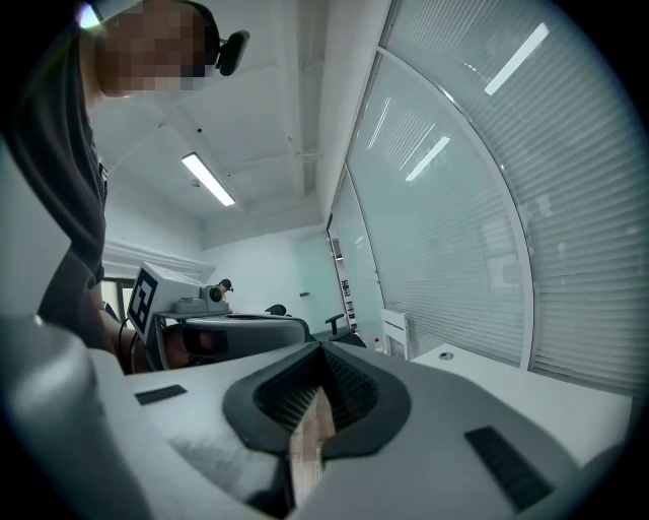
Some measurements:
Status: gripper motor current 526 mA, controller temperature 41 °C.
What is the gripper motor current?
The gripper motor current is 526 mA.

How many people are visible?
Two people

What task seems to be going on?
Gripping a flat tan piece

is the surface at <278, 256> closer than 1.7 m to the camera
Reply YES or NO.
NO

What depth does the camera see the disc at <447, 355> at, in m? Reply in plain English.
The distance from the camera to the disc at <447, 355> is 0.49 m.

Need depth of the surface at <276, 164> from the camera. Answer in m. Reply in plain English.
Looking through the camera, the surface at <276, 164> is about 2.60 m away.

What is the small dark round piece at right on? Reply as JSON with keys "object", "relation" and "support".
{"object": "small dark round piece", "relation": "on", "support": "white tabletop"}

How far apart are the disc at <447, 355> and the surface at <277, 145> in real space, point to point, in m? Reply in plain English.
As the crow flies, the disc at <447, 355> to the surface at <277, 145> is 3.23 m.

